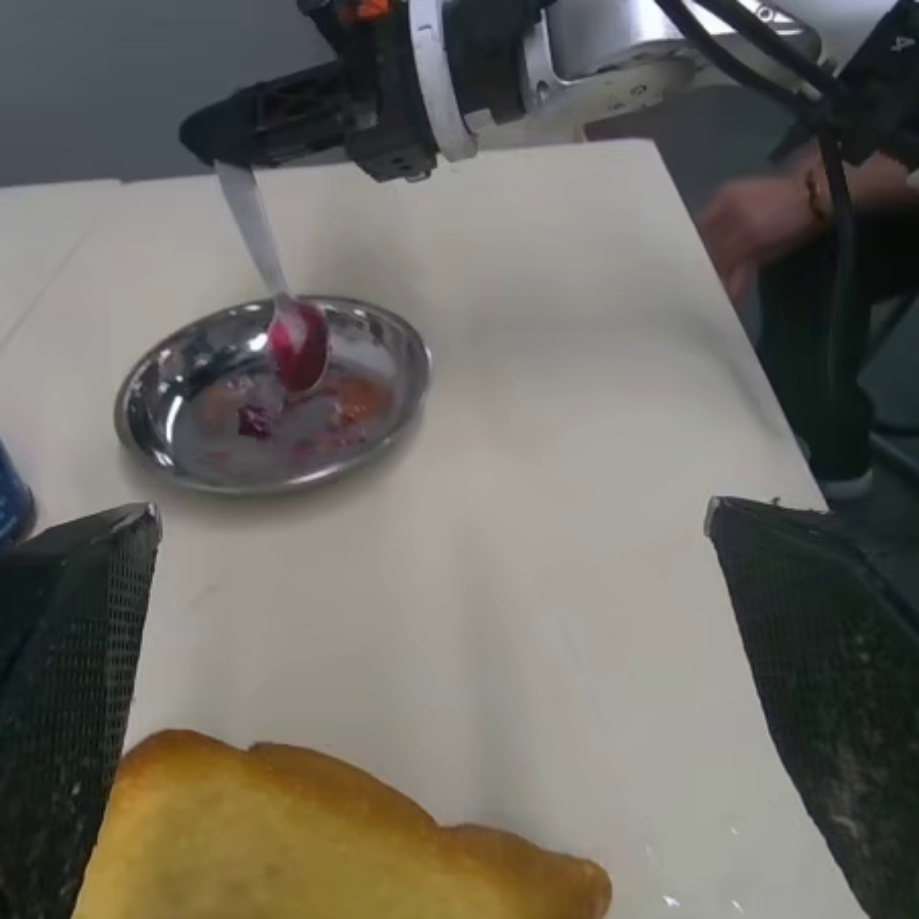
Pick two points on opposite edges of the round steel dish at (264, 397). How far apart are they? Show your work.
True span ≈ 13.5 cm
Opposite edges: (117, 409), (427, 384)
Span in pixels = √((427 - 117)² + (409 - 384)²) = 311 px
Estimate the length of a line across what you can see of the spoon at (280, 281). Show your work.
True span ≈ 9.7 cm
Opposite edges: (248, 169), (312, 388)
Span in pixels = √((312 - 248)² + (388 - 169)²) = 228 px
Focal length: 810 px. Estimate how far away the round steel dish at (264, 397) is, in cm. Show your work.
Distance = focal length × true span / span in pixels = 810 × 13.5 / 311 = 35.2 cm
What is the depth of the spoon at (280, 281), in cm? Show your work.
Distance = focal length × true span / span in pixels = 810 × 9.7 / 228 = 34.5 cm
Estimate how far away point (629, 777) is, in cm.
22.8
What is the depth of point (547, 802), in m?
0.23
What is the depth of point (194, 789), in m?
0.22
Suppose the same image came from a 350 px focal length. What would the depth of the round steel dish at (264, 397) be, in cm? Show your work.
Distance = focal length × true span / span in pixels = 350 × 13.5 / 311 = 15.2 cm
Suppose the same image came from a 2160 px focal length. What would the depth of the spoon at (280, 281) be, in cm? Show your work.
Distance = focal length × true span / span in pixels = 2160 × 9.7 / 228 = 91.9 cm
